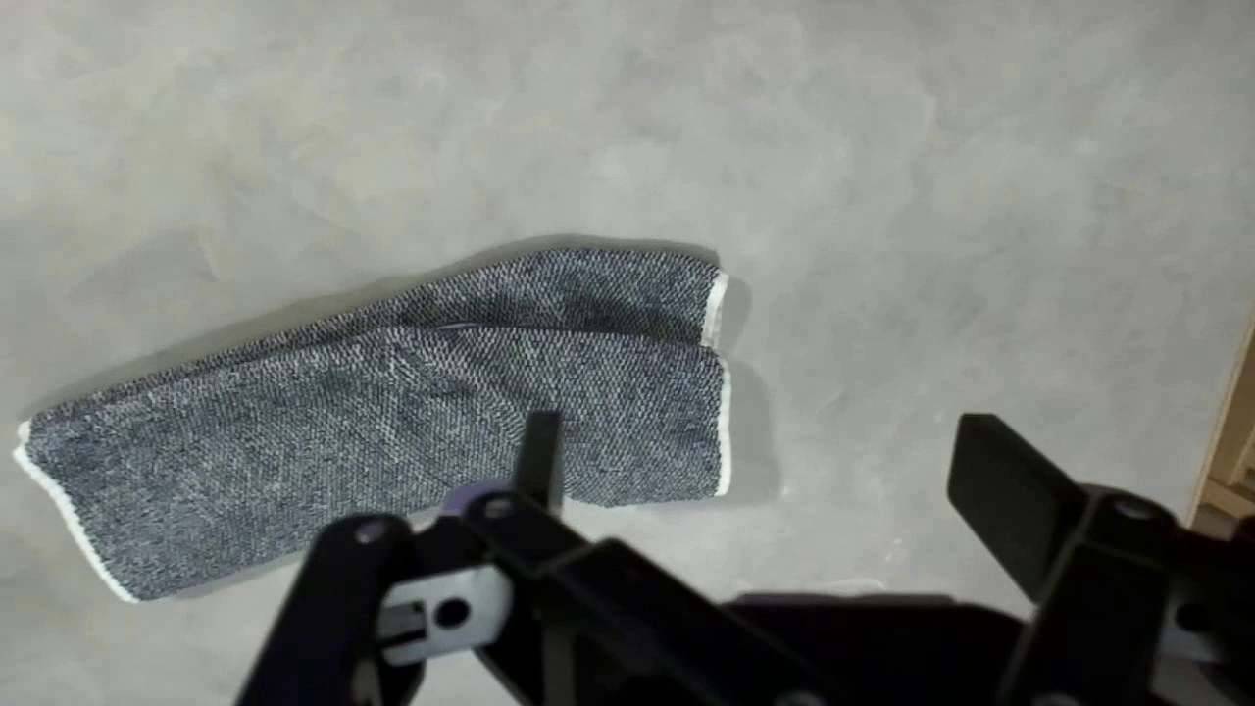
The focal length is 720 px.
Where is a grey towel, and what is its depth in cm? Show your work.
Pixel: (350, 415)
Endpoints: (40, 482), (717, 357)
Apparent size = sqrt((717 - 40)**2 + (482 - 357)**2) = 688 px
True size ~ 38.9 cm
Distance = focal length * true size / apparent size = 720 * 38.9 / 688 = 40.7 cm
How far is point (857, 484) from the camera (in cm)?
51.8
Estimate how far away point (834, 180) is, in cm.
43.5
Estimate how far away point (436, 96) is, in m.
0.388
